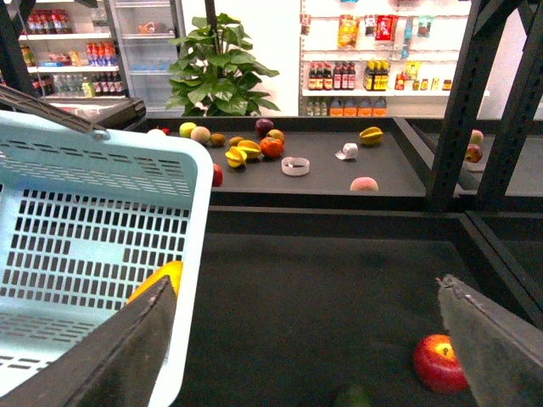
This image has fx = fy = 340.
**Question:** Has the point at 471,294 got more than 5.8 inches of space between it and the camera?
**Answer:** Nope.

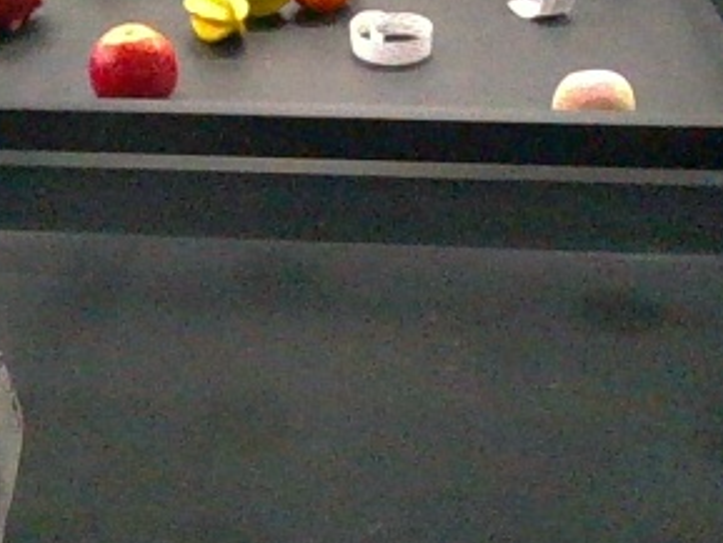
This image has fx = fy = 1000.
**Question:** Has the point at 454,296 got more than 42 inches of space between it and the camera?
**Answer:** Nope.

